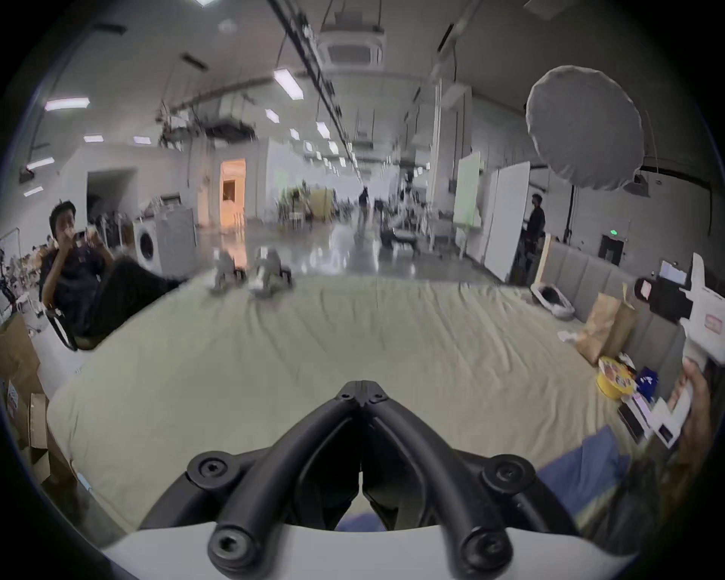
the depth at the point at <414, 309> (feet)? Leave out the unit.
2.5
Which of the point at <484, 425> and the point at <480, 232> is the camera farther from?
point at <480, 232>
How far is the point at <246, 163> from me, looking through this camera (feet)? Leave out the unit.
18.1
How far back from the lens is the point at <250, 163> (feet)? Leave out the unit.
18.1
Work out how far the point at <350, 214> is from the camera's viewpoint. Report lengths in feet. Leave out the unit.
22.4
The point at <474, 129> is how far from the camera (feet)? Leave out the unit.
15.9
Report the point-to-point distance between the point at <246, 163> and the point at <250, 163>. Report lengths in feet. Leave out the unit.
0.5
